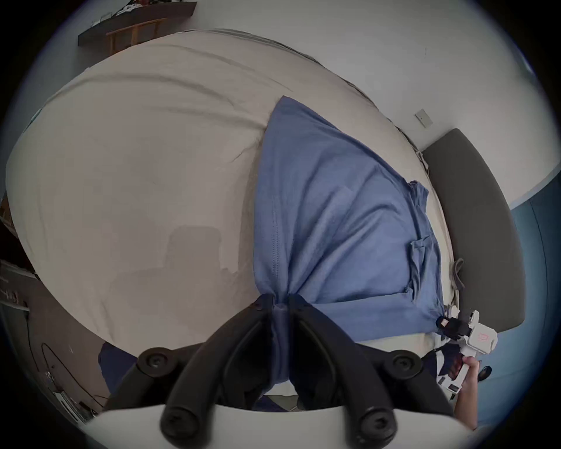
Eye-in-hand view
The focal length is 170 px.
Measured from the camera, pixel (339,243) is 22 cm away.
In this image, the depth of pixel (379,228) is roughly 27 cm.
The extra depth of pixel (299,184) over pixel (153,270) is 10 cm.
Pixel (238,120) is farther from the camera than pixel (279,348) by 15 cm.
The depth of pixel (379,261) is 25 cm.
